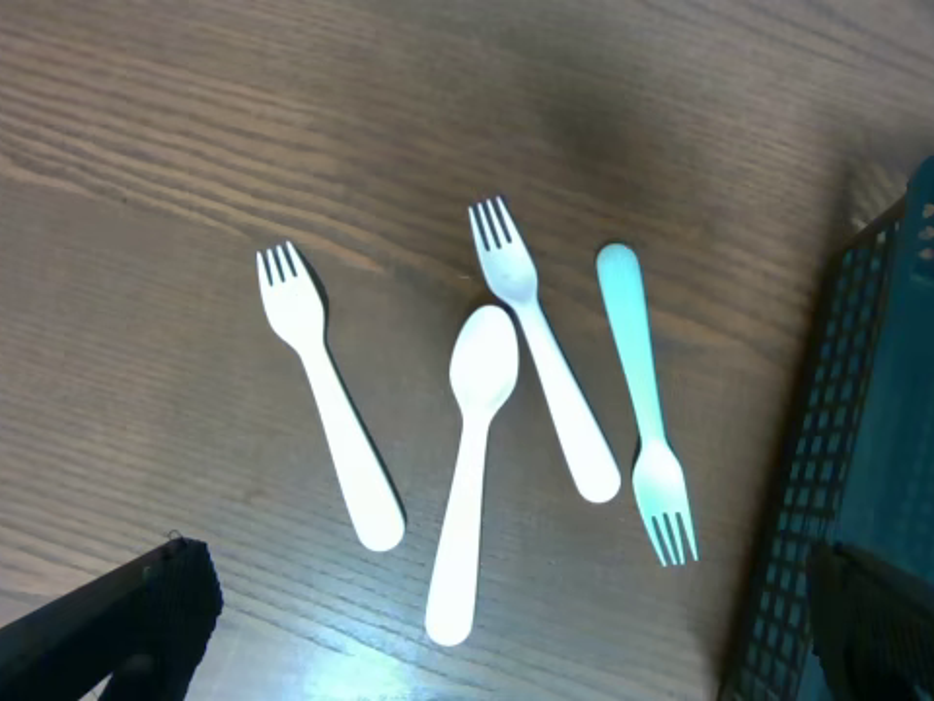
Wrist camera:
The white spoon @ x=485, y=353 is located 21.8 cm from the end effector's fingertips.
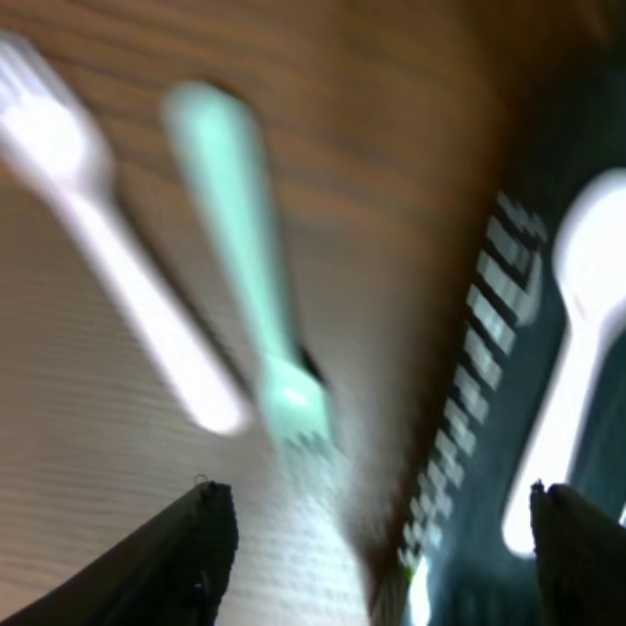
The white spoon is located 16.7 cm from the end effector's fingertips.
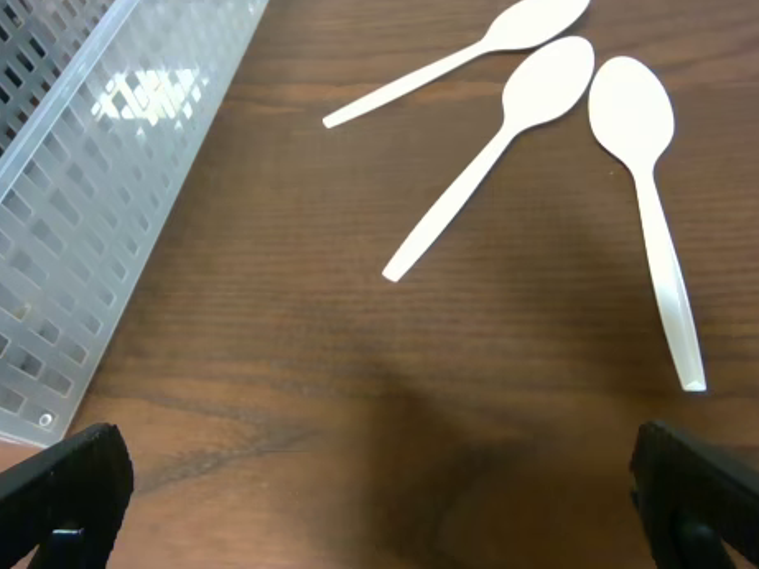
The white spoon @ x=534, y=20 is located 29.8 cm from the end effector's fingertips.
